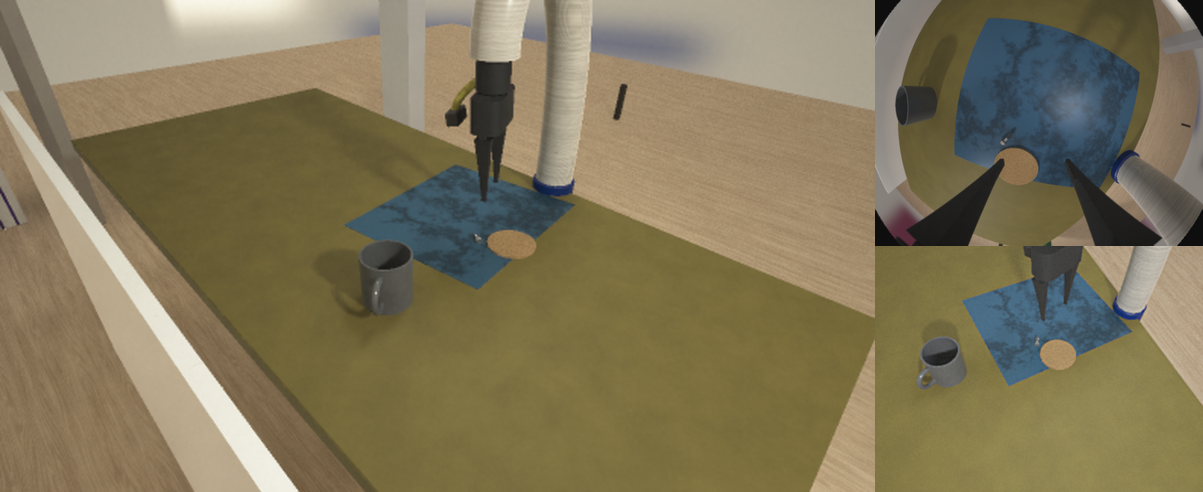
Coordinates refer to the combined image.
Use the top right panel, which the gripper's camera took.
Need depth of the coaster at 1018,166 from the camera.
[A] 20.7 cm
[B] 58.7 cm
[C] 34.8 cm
A
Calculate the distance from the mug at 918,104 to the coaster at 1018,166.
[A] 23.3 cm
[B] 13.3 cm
A
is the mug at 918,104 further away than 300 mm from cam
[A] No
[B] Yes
A
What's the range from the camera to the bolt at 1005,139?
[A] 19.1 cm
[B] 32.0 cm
A
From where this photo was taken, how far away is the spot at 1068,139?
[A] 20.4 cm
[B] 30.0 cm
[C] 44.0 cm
A
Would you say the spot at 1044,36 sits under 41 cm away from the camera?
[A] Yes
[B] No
A
